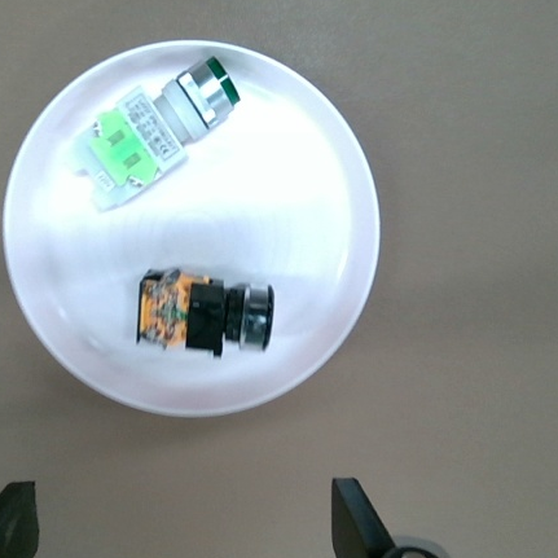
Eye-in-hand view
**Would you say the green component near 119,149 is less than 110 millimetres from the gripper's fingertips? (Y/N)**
N

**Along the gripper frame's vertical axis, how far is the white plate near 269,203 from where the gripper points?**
up by 101 millimetres

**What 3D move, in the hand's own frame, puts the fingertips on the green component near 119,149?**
left by 32 millimetres, up by 122 millimetres, forward by 75 millimetres

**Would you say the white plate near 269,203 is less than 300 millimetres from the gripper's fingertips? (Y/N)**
Y

